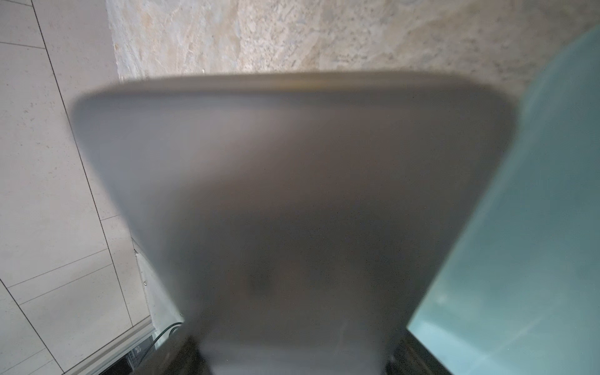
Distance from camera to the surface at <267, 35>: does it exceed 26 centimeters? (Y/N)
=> N
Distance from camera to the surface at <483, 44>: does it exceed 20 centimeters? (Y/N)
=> N
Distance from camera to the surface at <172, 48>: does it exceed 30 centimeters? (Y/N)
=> N
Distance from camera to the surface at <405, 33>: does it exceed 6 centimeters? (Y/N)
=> Y
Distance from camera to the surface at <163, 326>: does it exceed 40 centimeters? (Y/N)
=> Y
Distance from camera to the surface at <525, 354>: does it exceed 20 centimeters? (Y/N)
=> N
